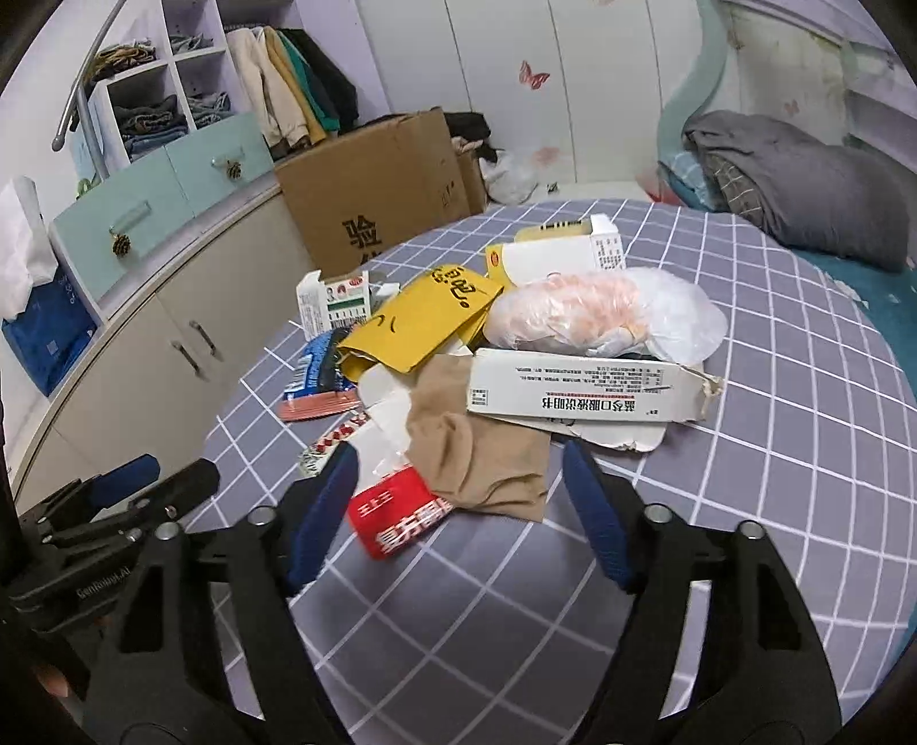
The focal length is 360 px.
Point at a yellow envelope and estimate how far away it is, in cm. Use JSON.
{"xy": [424, 320], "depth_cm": 18.6}
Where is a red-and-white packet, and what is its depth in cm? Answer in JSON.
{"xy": [396, 516], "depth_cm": 13.9}
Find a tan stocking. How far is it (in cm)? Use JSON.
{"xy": [475, 458], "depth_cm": 15.0}
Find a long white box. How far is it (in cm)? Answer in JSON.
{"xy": [584, 390], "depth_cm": 14.3}
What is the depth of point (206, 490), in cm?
12.2
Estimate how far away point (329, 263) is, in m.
1.029
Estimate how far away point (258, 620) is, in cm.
4.0
